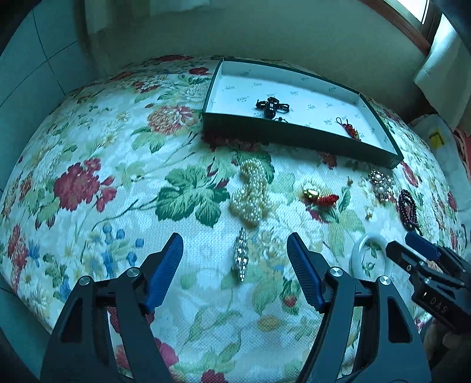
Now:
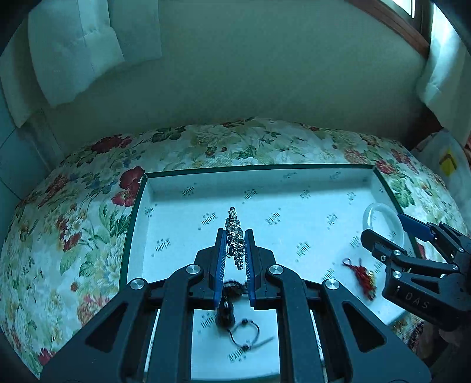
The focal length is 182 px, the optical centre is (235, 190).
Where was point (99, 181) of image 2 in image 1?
[169, 71]
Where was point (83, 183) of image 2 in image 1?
[153, 72]
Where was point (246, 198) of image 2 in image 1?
[278, 83]
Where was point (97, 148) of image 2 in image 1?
[161, 59]
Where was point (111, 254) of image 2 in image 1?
[190, 90]
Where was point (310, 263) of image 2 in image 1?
[316, 113]
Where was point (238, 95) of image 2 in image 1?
[273, 47]
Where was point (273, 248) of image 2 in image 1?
[294, 101]
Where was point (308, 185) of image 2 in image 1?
[315, 90]
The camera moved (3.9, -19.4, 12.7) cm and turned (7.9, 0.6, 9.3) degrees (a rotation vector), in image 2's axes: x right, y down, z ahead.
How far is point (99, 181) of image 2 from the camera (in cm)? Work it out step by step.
In image 1: (169, 71)
Lens distortion: too large to triangulate
Estimated depth: about 26.1 cm
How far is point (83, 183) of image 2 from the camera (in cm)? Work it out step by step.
In image 1: (153, 72)
Lens distortion: too large to triangulate
Estimated depth: about 25.5 cm
